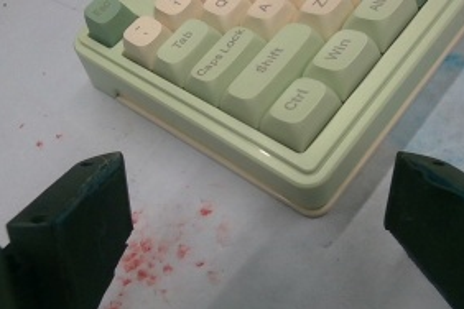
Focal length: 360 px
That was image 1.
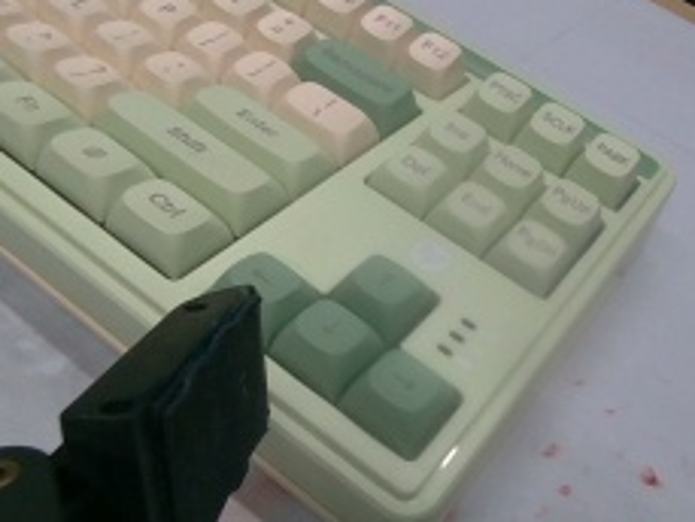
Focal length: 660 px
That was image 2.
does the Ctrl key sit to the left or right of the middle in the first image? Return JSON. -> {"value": "right"}
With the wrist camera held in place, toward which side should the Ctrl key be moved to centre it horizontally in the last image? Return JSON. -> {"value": "right"}
